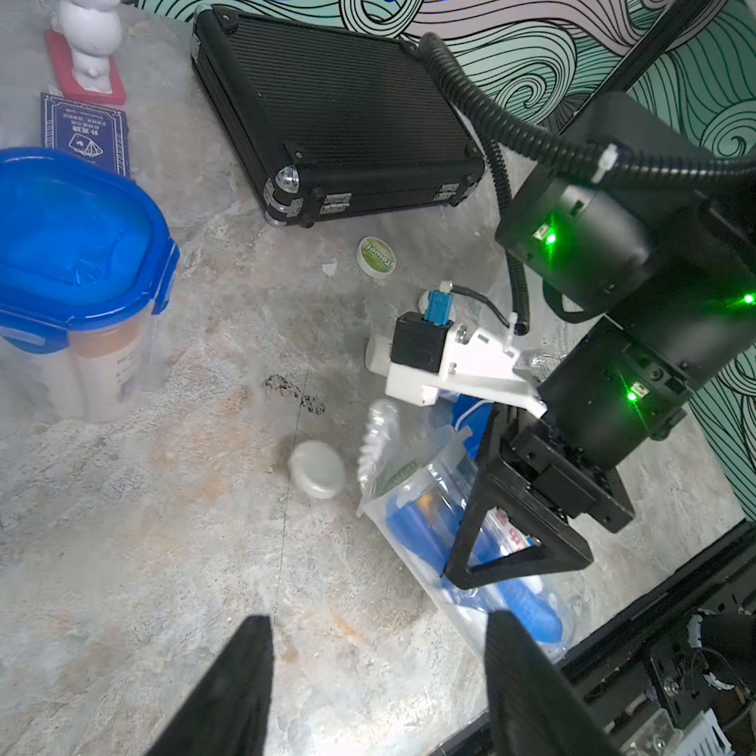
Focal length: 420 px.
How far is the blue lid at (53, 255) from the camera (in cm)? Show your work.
True size ≈ 8.4 cm
Endpoints: (14, 149), (81, 330)
Apparent size = √((81 - 14)² + (330 - 149)²) = 193 px
Distance from the camera = focal length · true size / apparent size = 420 · 8.4 / 193 = 18.3 cm
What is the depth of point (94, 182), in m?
0.20
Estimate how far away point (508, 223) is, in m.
0.18
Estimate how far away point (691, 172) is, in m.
0.15
